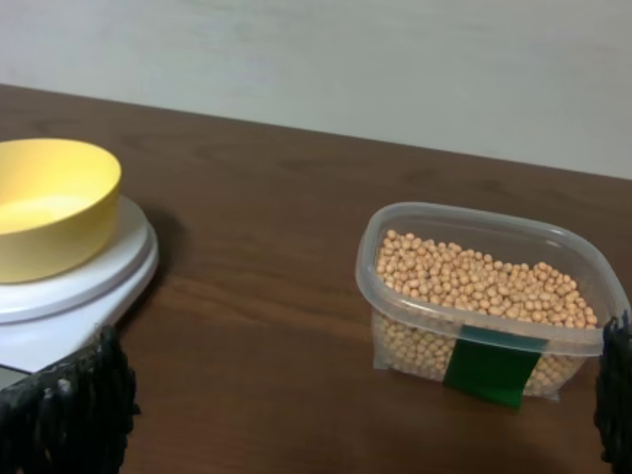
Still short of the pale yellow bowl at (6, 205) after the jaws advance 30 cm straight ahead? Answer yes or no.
no
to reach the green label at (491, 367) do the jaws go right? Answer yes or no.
yes
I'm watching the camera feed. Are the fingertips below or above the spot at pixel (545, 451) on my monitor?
The fingertips appear above the spot at pixel (545, 451) in the photo.
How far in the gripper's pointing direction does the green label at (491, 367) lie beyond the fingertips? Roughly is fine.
About 13 cm.
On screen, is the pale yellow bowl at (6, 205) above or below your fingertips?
In the photo, the pale yellow bowl at (6, 205) is above the fingertips.
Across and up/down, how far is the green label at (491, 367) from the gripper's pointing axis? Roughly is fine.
Aligning the claw with the green label at (491, 367) in the gripper's frame takes 7 cm right and 12 cm down.
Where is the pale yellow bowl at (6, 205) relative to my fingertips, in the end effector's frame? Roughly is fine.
Go 24 cm left, 6 cm down and 21 cm forward.
